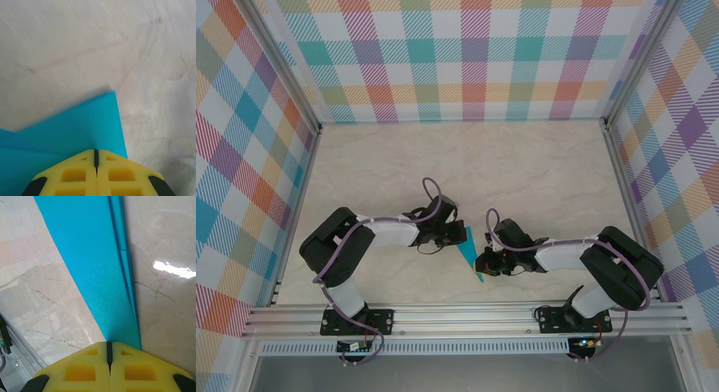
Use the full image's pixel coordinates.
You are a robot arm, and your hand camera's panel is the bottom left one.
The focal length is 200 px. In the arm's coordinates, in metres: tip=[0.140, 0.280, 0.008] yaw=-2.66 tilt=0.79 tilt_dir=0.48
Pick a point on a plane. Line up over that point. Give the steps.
Plane: pixel (84, 248)
Going straight down, the gripper lands at: (115, 349)
Gap right in the picture ≈ -0.014 m
Gap up in the picture ≈ 0.048 m
Picture right, in the arm's axes = (cos(yaw), sin(yaw)) = (cos(-2.66), sin(-2.66)) = (-0.886, -0.463)
Picture up, in the arm's axes = (-sin(yaw), cos(yaw)) = (0.463, -0.886)
Move = gap right * picture right + gap up * picture up = -0.014 * (-0.886, -0.463) + 0.048 * (0.463, -0.886) = (0.035, -0.036) m
Goal = tip + move = (0.140, 0.280) + (0.035, -0.036) = (0.175, 0.244) m
Distance to move = sqrt(0.035^2 + (-0.036)^2) = 0.050 m
Lined up before moving (within 0.02 m)? 0.050 >= 0.02, so no
